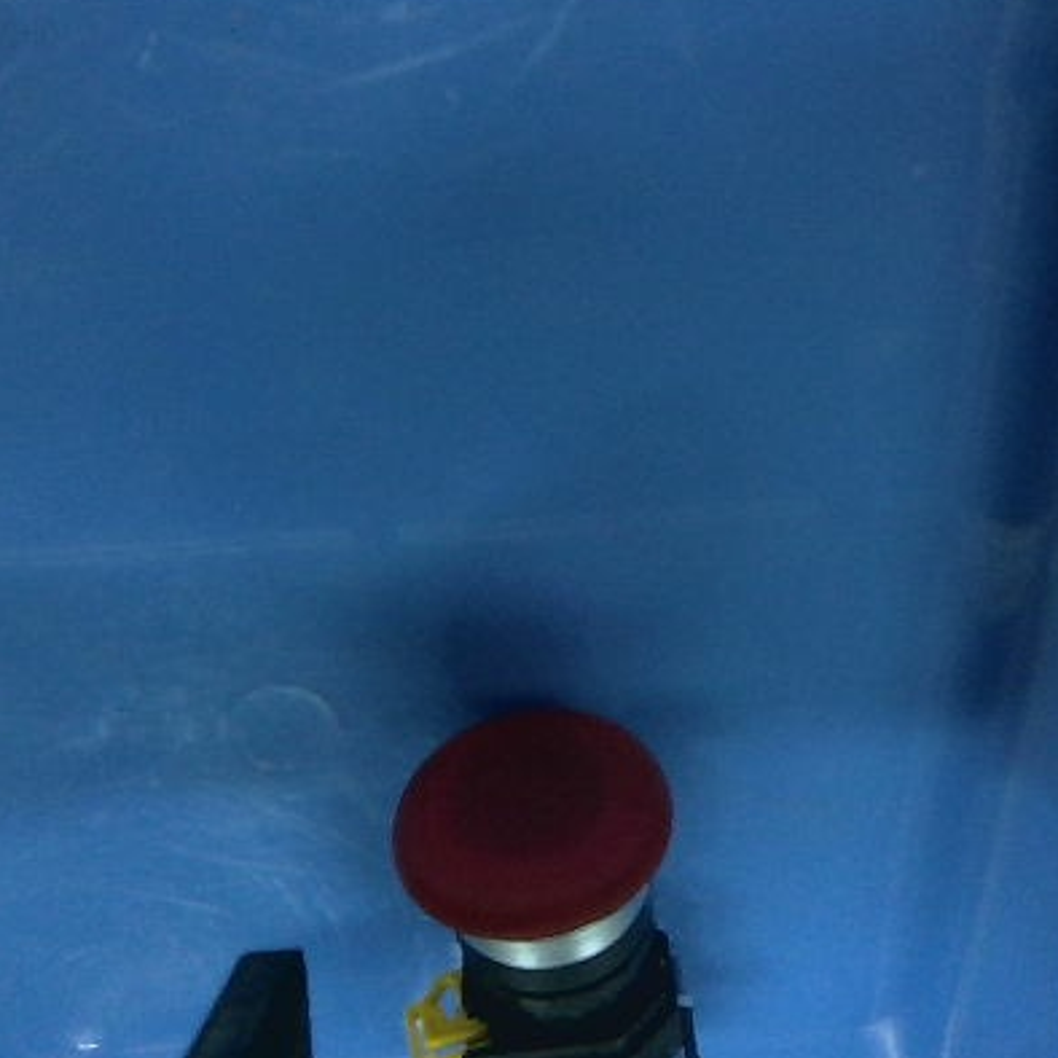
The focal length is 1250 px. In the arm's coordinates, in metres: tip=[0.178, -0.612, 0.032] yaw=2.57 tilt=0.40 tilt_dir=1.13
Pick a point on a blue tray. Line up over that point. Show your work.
Blue tray: at (828, 331)
Where the gripper would land: (647, 763)
Error right in the picture ≈ 0.023 m
Error up in the picture ≈ 0.071 m
Picture right, in the arm's axes = (cos(yaw), sin(yaw)) = (cos(2.57), sin(2.57)) = (-0.841, 0.541)
Picture up, in the arm's axes = (-sin(yaw), cos(yaw)) = (-0.541, -0.841)
Move = error right · picture right + error up · picture up = 0.023 · (-0.841, 0.541) + 0.071 · (-0.541, -0.841) = (-0.058, -0.047) m
Goal = tip + move = (0.178, -0.612) + (-0.058, -0.047) = (0.120, -0.659) m
Length of the move = √((-0.058)² + (-0.047)²) = 0.075 m
Already lined up (within 0.02 m)? 0.075 ≥ 0.02, so no
